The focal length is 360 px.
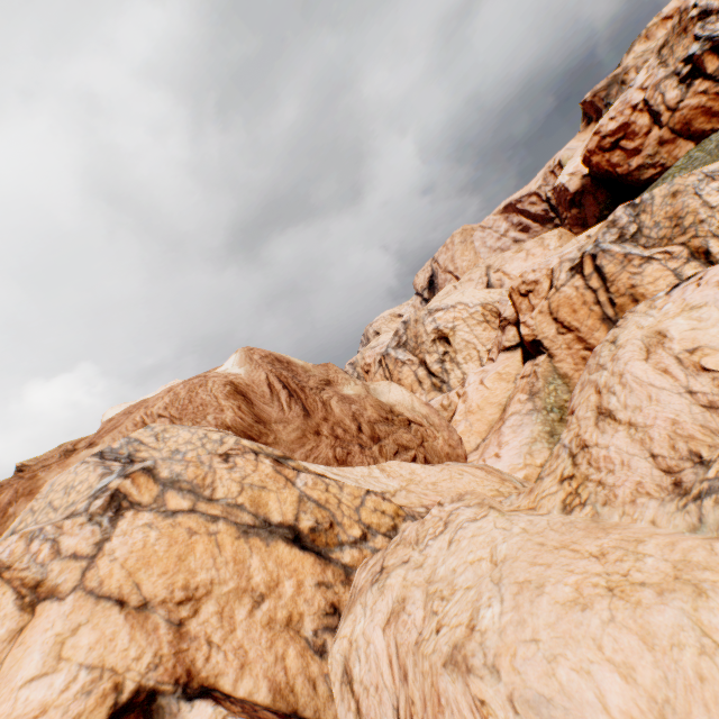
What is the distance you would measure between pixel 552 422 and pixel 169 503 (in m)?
19.8

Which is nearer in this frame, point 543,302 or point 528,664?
point 528,664

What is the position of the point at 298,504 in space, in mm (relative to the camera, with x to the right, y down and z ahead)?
(-1442, 3427, 8469)

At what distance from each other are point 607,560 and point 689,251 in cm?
1872

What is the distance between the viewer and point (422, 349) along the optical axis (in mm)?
40719

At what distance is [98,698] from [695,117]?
218 ft

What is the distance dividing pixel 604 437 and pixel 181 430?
33.3ft

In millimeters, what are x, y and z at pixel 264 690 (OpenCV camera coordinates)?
(-1396, 4864, 5285)

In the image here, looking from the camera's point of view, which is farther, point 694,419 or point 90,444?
point 90,444

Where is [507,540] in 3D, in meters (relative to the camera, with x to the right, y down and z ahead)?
(2.09, 2.57, 5.09)

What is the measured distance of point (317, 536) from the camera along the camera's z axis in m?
8.02

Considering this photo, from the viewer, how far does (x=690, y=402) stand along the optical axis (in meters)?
4.73

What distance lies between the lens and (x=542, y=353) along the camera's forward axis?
2291cm

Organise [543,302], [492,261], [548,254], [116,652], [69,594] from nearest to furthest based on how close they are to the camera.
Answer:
[116,652] < [69,594] < [543,302] < [548,254] < [492,261]

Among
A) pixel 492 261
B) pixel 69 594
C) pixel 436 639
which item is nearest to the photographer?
pixel 436 639

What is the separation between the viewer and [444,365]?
3922 centimetres

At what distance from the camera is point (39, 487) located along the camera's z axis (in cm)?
1123

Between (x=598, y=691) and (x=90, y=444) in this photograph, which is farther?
(x=90, y=444)

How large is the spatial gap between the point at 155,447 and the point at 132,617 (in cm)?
496

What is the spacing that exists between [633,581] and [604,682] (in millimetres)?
922

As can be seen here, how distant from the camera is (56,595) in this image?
5.32 meters

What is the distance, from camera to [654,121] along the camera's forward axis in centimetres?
4644

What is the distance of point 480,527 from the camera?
5629 mm
